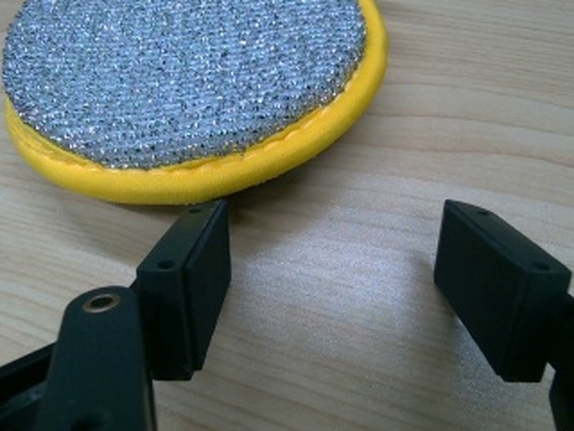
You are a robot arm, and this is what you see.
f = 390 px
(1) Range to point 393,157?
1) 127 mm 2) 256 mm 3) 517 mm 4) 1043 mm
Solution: 1) 127 mm
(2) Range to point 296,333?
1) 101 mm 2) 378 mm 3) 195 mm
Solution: 1) 101 mm
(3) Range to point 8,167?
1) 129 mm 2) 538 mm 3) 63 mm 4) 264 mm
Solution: 1) 129 mm
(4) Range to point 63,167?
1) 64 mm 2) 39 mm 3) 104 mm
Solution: 3) 104 mm
